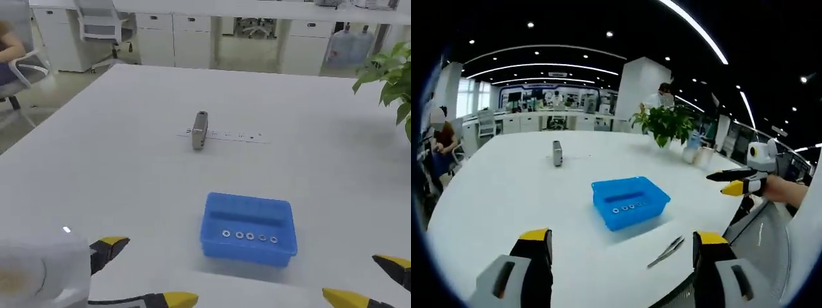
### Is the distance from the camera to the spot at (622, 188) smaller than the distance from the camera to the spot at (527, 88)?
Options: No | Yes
Yes

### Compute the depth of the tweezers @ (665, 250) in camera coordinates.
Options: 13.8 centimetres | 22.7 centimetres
22.7 centimetres

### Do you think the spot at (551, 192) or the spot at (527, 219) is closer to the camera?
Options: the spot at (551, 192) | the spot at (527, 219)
the spot at (527, 219)

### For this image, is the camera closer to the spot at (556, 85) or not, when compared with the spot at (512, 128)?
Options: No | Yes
No

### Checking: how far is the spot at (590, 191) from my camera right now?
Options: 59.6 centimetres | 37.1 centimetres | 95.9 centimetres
37.1 centimetres

